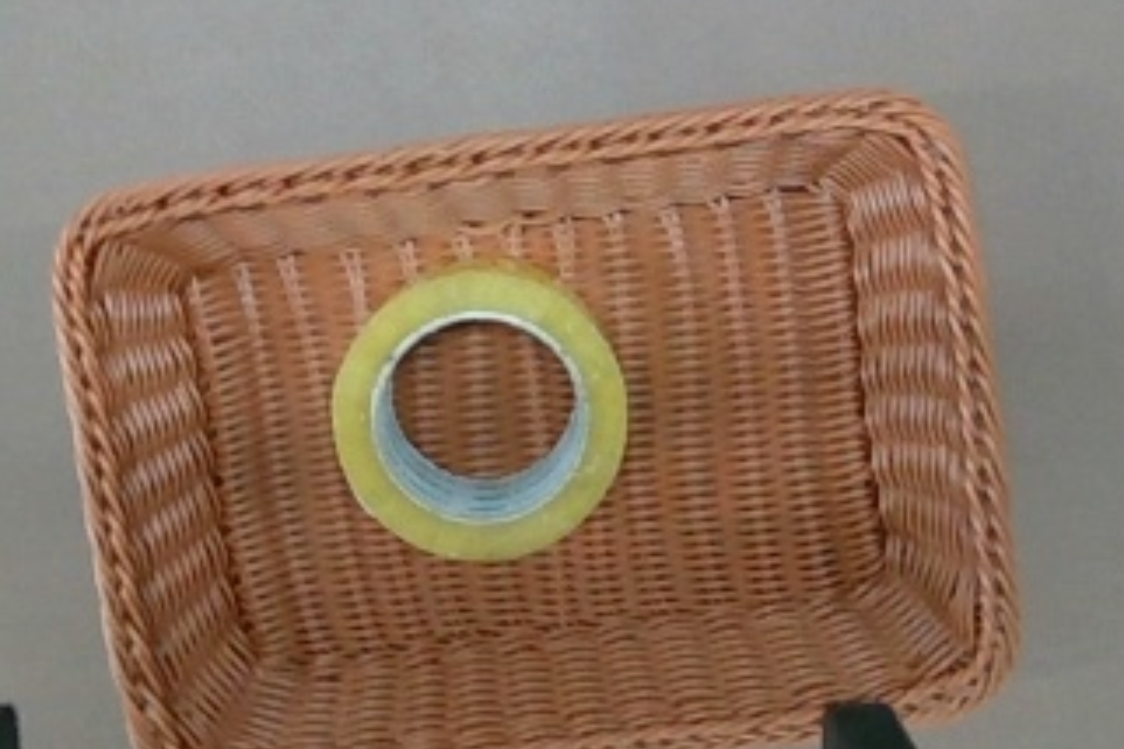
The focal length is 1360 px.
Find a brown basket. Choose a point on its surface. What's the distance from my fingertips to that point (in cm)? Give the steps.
Where the fingertips would meet: at (426, 734), depth ~ 16.4 cm
Brown basket: at (800, 547), depth ~ 57.4 cm
Forward = object depth - fingertip depth = 57.4 - 16.4 = 41.0 cm
Right of the fingertips ~ 13.2 cm
Down from the fingertips ~ 7.6 cm
Total distance = sqrt(forward**2 + right**2 + down**2) = sqrt(41.0**2 + 13.2**2 + 7.6**2) = 43.7 cm
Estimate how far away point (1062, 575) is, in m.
0.575
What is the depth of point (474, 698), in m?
0.559
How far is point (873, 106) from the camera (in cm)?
50.3
